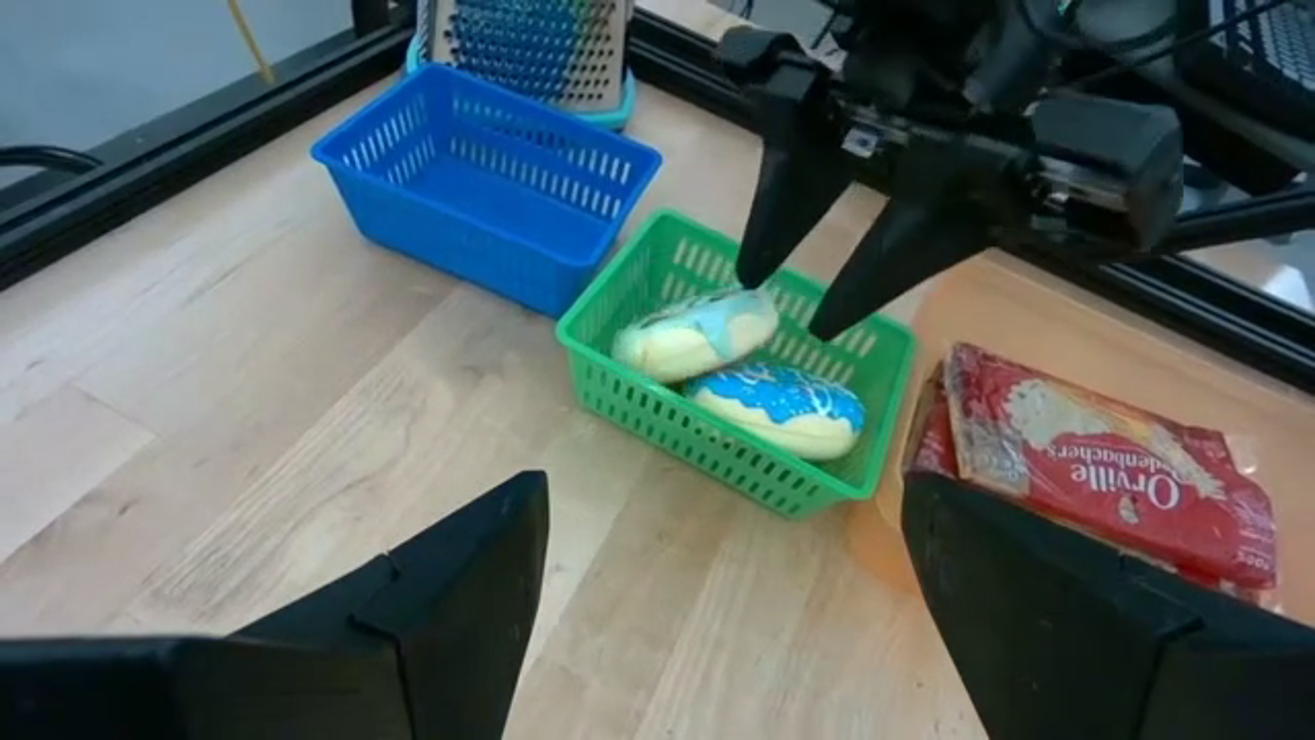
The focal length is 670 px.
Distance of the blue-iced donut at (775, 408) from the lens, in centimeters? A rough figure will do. 28
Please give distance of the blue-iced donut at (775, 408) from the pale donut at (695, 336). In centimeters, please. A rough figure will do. 5
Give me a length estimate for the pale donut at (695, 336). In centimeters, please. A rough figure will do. 7
